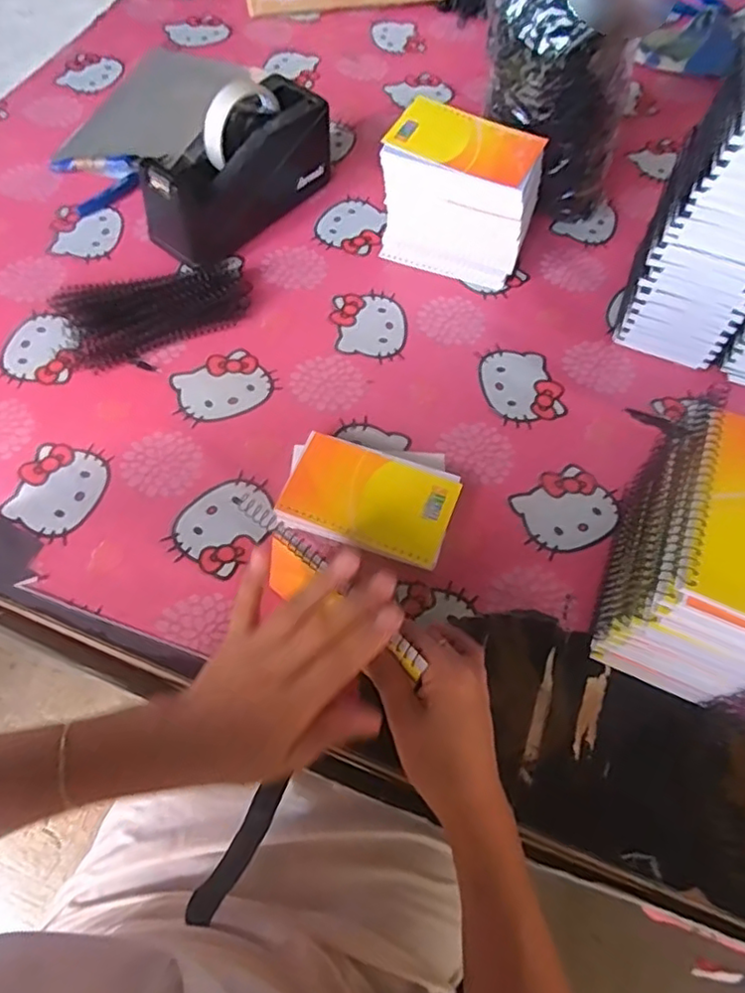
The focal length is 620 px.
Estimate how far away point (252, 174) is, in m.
0.571
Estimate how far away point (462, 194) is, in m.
0.550
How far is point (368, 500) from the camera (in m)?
0.486
